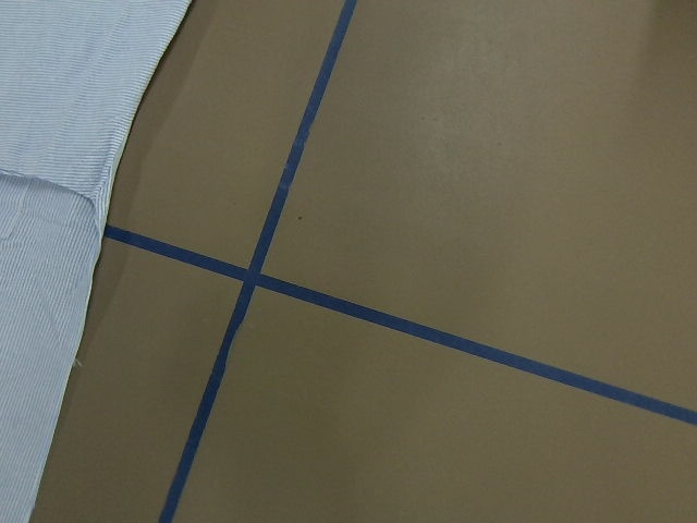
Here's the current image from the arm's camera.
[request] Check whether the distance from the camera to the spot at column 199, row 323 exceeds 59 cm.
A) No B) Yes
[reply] A) No
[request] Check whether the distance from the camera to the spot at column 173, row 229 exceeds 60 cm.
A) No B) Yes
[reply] A) No
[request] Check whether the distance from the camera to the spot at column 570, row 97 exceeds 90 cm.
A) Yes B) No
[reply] B) No
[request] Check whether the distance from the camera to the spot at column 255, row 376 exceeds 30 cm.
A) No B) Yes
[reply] B) Yes
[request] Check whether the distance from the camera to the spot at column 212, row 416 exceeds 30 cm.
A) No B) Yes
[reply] B) Yes
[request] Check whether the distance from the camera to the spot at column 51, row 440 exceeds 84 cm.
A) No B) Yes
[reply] A) No
